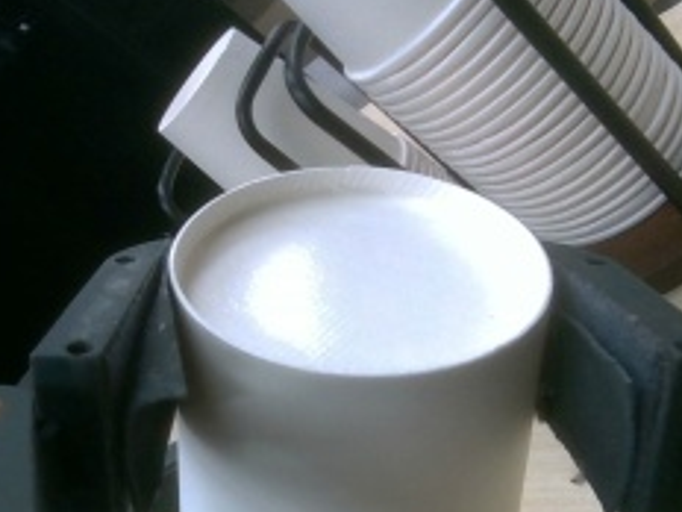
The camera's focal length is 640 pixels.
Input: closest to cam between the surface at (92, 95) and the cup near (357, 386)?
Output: the cup near (357, 386)
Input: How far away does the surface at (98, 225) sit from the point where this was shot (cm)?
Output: 137.5 centimeters
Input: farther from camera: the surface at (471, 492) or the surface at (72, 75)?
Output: the surface at (72, 75)
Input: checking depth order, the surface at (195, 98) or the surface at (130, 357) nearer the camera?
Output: the surface at (130, 357)
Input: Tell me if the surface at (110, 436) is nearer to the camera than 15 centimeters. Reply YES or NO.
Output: YES
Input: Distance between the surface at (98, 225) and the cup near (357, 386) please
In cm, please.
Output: 141.2 centimeters
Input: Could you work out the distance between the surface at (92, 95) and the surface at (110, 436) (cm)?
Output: 141.7 centimeters
